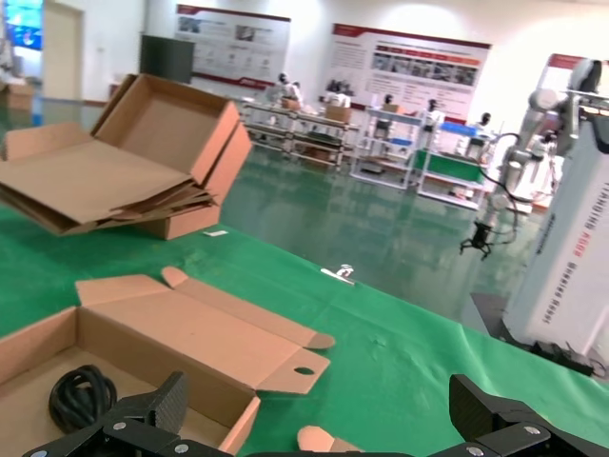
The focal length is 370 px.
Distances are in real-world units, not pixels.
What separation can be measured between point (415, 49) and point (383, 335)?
17.694 feet

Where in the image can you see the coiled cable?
(80,395)

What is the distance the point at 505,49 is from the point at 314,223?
11.872 feet

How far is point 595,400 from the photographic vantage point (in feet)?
1.794

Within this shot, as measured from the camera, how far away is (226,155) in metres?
0.799

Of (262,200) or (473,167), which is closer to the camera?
(262,200)

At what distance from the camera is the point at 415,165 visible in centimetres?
482.8

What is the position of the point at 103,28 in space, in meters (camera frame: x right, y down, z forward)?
(-3.008, -2.997, 5.453)

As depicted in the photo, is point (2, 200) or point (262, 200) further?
point (262, 200)

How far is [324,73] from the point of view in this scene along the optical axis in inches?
221.14

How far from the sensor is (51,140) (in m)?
0.693

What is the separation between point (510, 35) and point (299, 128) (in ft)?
9.836

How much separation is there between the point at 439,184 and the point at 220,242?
4.668 m

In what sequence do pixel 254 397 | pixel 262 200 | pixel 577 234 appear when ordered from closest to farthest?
pixel 254 397 < pixel 577 234 < pixel 262 200

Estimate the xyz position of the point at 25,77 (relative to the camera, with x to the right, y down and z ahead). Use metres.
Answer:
(-3.902, -2.122, 5.112)

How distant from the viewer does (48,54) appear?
511.0 cm

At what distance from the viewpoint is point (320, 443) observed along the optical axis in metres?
0.378

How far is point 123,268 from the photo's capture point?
0.623 metres
